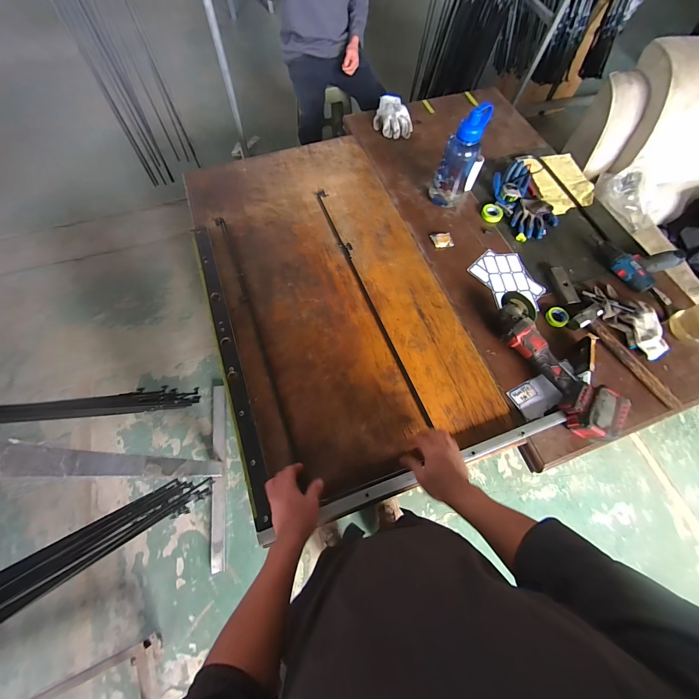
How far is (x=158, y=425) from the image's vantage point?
147.3 centimetres

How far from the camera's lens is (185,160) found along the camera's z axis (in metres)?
1.791

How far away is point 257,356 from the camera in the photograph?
795 millimetres

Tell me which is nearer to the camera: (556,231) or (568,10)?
(556,231)

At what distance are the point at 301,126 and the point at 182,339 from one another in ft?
4.708

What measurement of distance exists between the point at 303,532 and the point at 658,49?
77.73 inches

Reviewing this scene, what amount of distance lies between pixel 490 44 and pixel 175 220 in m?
1.963

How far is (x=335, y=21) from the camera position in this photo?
1.544 m

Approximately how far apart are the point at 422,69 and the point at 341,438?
8.237 ft

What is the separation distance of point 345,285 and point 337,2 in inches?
64.90

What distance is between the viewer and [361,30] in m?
1.568

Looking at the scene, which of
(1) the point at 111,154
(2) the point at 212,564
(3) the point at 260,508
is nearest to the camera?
(3) the point at 260,508

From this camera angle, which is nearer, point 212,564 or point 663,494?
point 212,564

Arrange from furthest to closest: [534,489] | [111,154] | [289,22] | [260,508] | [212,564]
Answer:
[111,154]
[289,22]
[534,489]
[212,564]
[260,508]

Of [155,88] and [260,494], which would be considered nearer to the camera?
[260,494]

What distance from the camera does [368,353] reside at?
31.82 inches

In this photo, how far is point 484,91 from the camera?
1441mm

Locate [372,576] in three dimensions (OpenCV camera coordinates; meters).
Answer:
(0.026, 0.265, 0.352)

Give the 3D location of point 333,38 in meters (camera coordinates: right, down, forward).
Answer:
(-0.086, -1.632, 1.582)

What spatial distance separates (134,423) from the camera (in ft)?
4.750

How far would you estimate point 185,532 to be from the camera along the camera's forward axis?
4.217 ft

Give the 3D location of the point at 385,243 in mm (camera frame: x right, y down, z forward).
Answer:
(113, -331, 946)

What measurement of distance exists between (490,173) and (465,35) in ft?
3.717
